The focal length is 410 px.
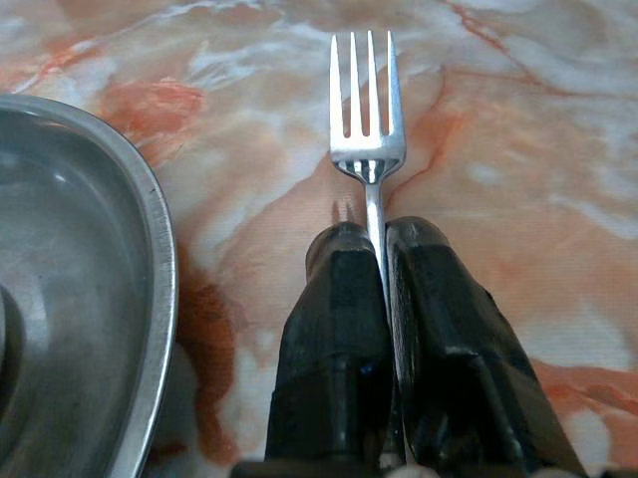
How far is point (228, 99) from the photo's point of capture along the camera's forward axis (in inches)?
7.24

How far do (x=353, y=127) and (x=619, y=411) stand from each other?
0.350 feet

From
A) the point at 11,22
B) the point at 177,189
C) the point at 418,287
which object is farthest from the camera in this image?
the point at 11,22

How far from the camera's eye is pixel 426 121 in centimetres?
16.6

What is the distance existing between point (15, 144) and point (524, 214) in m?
0.18

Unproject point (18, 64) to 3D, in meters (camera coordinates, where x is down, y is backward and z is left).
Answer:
(-0.091, -0.211, 0.160)

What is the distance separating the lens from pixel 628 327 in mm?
109

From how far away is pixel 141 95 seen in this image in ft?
0.62

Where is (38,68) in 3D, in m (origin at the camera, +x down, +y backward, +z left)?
(-0.087, -0.208, 0.147)

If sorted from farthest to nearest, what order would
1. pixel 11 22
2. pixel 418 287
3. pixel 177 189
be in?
pixel 11 22 → pixel 177 189 → pixel 418 287

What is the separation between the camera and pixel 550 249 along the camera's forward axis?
0.13m

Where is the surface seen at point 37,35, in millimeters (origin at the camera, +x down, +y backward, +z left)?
(-115, -229, 163)

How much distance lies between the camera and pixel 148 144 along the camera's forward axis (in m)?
0.17

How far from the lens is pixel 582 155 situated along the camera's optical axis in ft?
0.49

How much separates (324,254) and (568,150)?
0.12 m

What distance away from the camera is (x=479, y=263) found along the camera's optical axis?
0.12 m

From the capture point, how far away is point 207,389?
108 millimetres

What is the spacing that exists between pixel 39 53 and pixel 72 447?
0.21 m

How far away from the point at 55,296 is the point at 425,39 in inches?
7.94

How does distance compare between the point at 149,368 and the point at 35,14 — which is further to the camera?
the point at 35,14

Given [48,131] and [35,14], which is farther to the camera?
[35,14]

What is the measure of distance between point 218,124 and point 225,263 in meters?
0.07

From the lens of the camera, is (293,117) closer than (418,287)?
No
